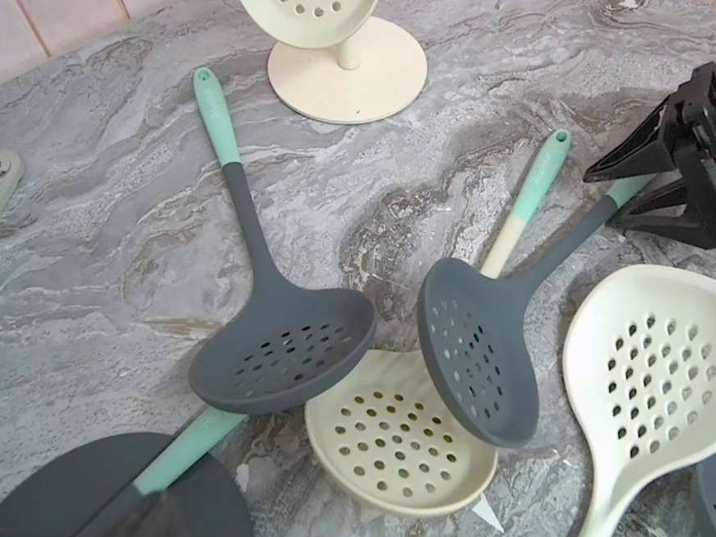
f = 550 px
**Estimate the camera's range to the point at x=448, y=261. Reply in plain English.**
I'd estimate 31.2cm.

**Estimate the camera's range to the point at x=126, y=410. Reply in plain English.**
I'd estimate 34.6cm.

**Estimate the camera's range to the point at x=416, y=335. Reply in plain English.**
I'd estimate 35.6cm.

**Estimate the camera's range to the point at x=538, y=77. Reply in plain English.**
I'd estimate 46.9cm.

**Estimate the camera's range to the point at x=656, y=377. Reply in plain English.**
I'd estimate 30.7cm.

